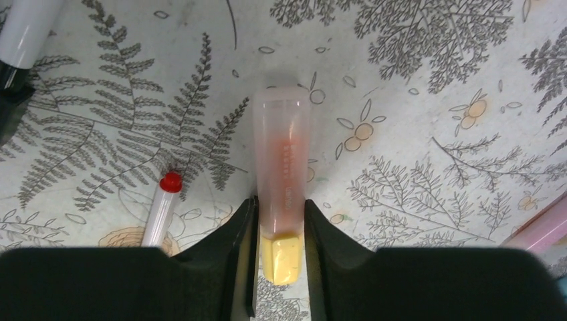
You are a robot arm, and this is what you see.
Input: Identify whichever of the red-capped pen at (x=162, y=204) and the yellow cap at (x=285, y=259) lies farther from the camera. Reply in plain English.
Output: Comparing how far the red-capped pen at (x=162, y=204) and the yellow cap at (x=285, y=259) are from the camera, the farther is the yellow cap.
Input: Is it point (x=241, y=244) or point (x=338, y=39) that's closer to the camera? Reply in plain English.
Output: Of point (x=241, y=244) and point (x=338, y=39), the camera is closer to point (x=241, y=244).
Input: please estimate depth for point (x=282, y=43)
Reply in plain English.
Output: The photo places point (x=282, y=43) at a depth of 10.8 cm.
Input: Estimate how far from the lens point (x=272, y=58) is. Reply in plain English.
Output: Point (x=272, y=58) has a depth from the camera of 11.1 cm.
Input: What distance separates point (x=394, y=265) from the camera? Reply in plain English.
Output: From the viewpoint of this photo, point (x=394, y=265) is 3.5 cm away.
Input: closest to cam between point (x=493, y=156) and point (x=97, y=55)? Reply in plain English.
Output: Of point (x=493, y=156) and point (x=97, y=55), nearest the camera position is point (x=97, y=55).
